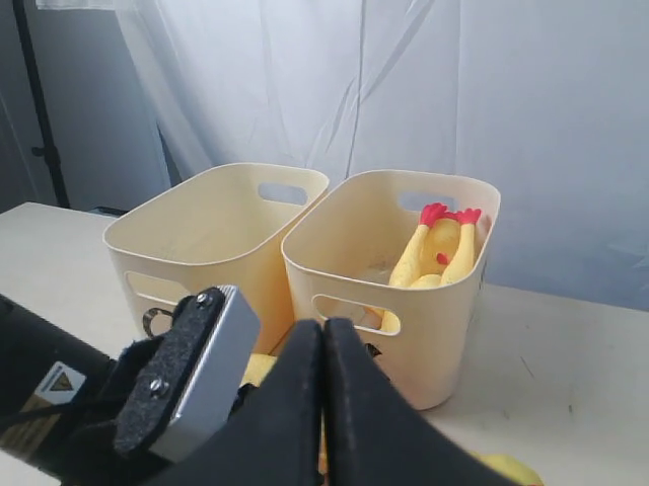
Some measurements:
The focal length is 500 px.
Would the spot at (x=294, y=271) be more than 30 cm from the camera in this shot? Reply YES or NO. YES
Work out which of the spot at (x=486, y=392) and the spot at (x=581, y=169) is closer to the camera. The spot at (x=486, y=392)
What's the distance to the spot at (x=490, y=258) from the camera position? About 74.7 cm
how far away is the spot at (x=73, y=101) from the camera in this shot About 109.3 cm
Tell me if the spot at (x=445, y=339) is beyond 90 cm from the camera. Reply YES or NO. NO
